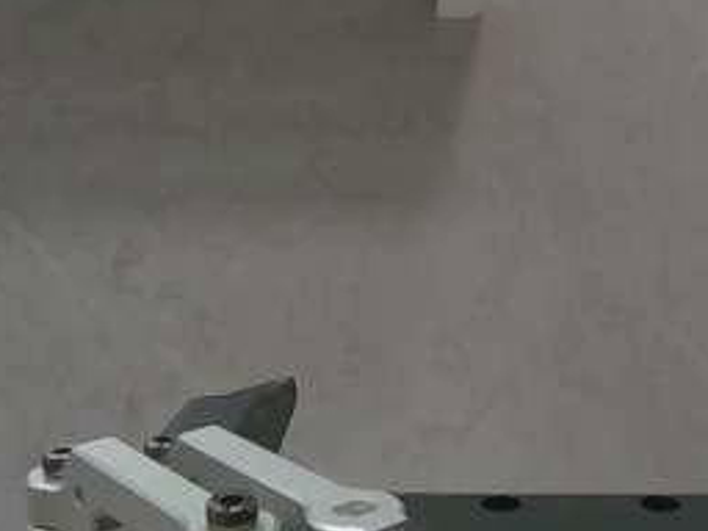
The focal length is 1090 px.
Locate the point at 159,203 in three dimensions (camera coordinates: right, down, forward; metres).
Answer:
(-0.117, -0.039, 0.679)

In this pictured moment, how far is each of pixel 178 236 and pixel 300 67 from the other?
12.7 centimetres

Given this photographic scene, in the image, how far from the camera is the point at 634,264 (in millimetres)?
671

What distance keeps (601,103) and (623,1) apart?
0.068 m

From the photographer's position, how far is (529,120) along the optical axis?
67.0cm

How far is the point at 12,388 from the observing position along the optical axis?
0.684 meters

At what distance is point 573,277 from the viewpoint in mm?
673

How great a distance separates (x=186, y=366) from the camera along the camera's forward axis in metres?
0.681

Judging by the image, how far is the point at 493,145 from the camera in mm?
672

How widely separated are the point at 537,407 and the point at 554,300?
0.068 meters

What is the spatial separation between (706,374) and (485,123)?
0.697ft

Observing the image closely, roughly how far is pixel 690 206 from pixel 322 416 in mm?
264

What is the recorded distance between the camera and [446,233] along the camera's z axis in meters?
0.675

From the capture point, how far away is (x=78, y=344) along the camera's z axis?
68.2 cm

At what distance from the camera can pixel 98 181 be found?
68.0cm

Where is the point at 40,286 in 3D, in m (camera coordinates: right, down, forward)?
(-0.186, 0.011, 0.682)

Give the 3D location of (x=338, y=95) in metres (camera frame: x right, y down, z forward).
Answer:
(-0.009, -0.106, 0.674)

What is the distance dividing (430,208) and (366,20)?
12.5 cm
